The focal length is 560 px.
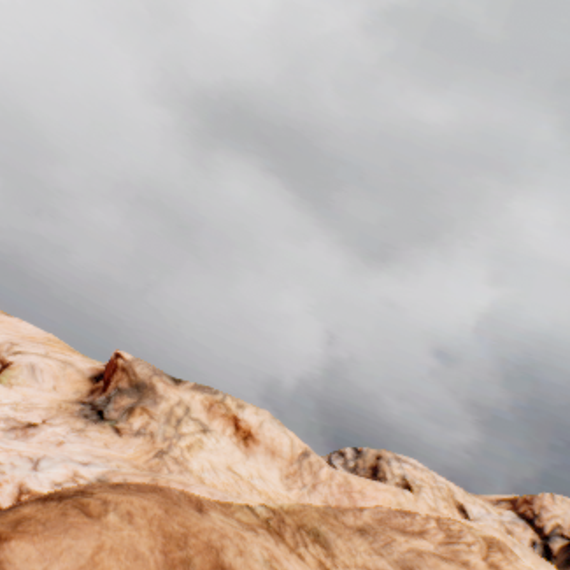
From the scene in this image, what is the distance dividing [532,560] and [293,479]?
14295mm

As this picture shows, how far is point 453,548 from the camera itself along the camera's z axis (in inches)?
430

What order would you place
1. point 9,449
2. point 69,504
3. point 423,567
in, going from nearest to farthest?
point 69,504 → point 423,567 → point 9,449

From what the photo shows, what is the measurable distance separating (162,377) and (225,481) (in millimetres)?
10332

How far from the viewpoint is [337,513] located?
11646 mm

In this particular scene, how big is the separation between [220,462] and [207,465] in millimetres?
1835

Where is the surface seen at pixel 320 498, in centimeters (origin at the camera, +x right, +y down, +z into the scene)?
(184, 1378, 3726)

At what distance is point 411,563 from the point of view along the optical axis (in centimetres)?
978

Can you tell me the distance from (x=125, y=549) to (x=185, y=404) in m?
32.9

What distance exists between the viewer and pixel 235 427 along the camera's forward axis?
3815 centimetres

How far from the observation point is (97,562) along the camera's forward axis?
5.58m

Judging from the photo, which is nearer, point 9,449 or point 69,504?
point 69,504

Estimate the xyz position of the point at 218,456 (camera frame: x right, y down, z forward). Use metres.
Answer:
(-4.49, 10.79, 35.18)

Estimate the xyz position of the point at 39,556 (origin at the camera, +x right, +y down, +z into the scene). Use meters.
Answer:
(-2.32, 2.54, 5.01)

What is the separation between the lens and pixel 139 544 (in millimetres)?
6401

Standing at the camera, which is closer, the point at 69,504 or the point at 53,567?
the point at 53,567

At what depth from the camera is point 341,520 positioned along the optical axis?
11.3 m

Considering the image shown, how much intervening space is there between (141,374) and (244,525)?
30.6 m

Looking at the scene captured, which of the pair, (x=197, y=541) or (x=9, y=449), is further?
(x=9, y=449)

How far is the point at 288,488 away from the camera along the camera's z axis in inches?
1466

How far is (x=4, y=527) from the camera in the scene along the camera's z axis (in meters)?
5.95

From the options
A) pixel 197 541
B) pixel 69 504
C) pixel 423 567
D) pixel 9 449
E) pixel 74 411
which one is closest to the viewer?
pixel 69 504

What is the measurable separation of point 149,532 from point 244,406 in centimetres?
3291
